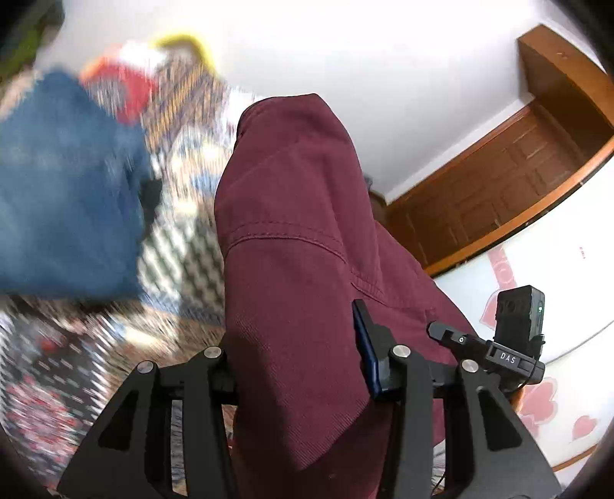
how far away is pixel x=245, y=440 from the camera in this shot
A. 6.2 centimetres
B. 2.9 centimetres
A.

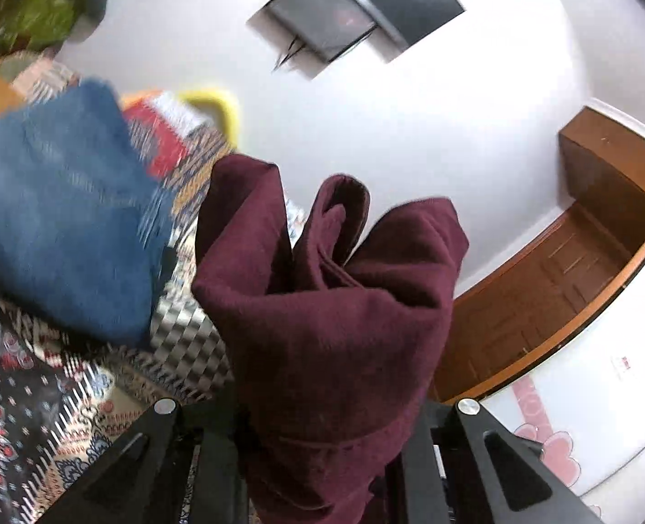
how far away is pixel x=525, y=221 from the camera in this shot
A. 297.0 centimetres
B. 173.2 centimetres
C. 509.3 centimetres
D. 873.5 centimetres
B.

